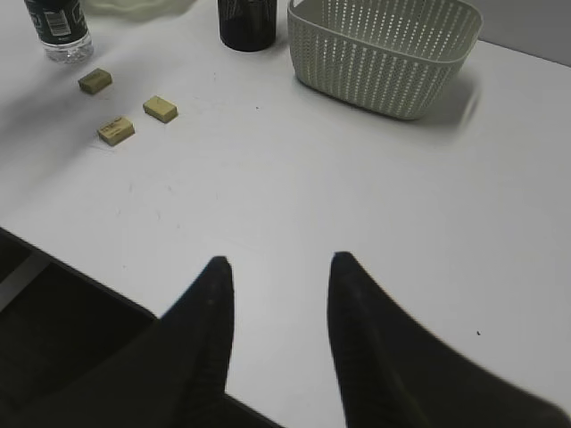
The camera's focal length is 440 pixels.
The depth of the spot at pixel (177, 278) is 37 centimeters.
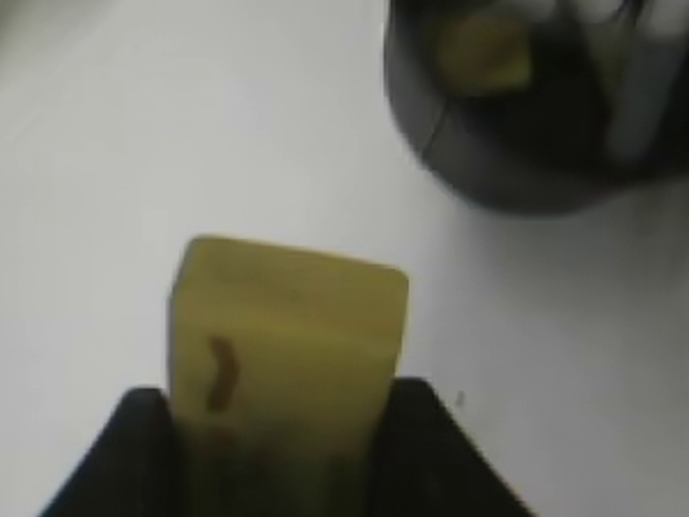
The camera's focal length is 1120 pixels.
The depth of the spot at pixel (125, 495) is 9 centimeters.
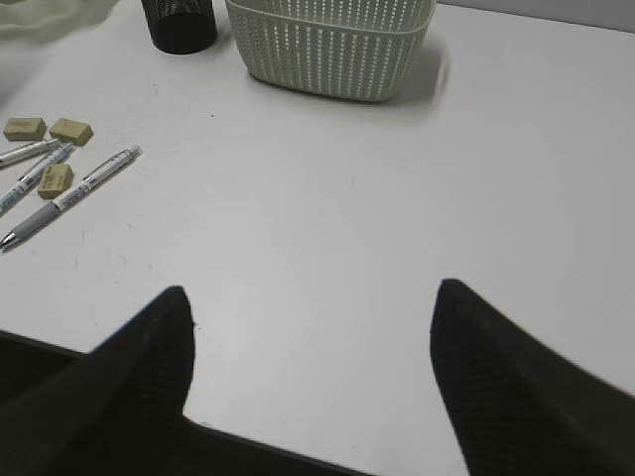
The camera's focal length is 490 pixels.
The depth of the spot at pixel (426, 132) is 49 centimeters.
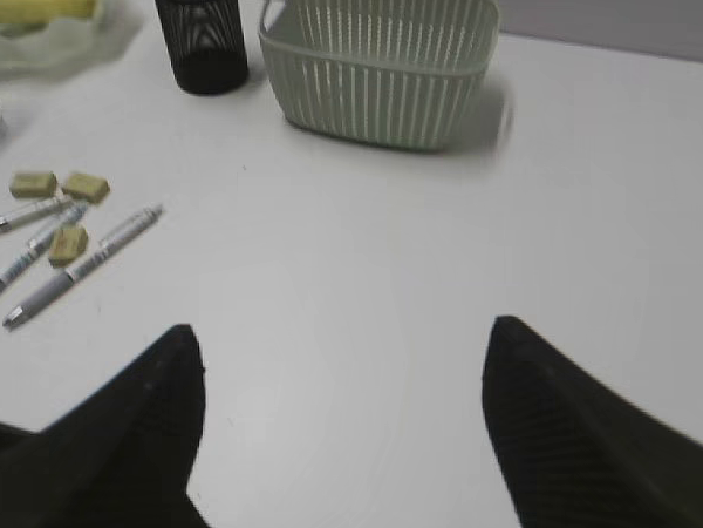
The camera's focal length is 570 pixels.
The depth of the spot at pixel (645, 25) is 60 centimeters.
